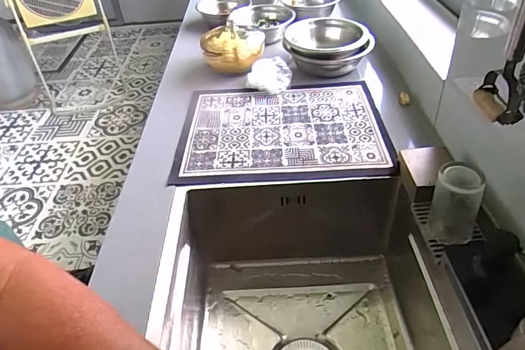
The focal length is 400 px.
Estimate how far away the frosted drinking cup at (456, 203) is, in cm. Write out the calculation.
Opposite edges: (465, 163), (445, 244)
Real span ≈ 11.0 cm
Apparent span = √((465 - 445)² + (244 - 163)²) = 83 px
Depth = focal length · real span / apparent span = 400 · 11.0 / 83 = 53.0 cm
